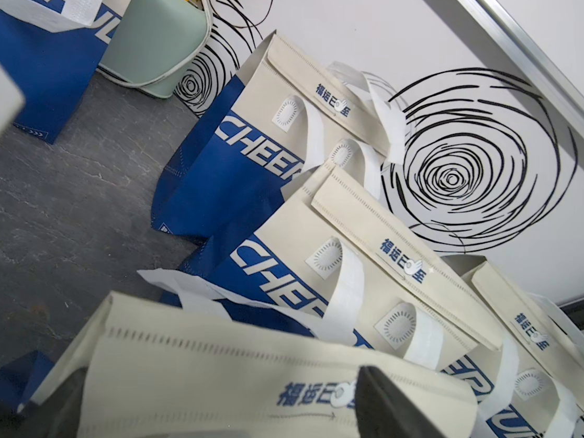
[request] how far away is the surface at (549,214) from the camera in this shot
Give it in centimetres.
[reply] About 67.5 cm.
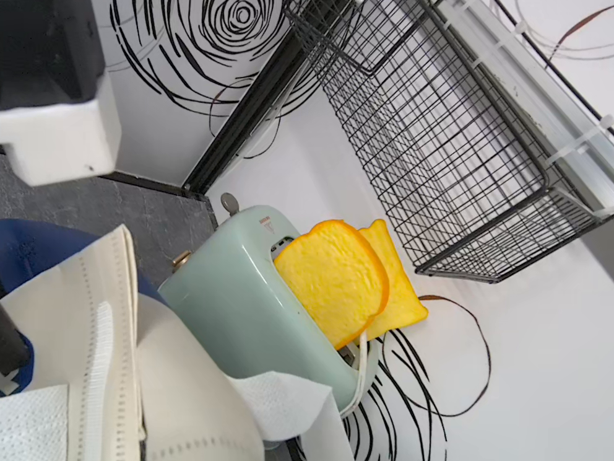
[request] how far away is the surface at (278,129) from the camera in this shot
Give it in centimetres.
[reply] About 66.4 cm.
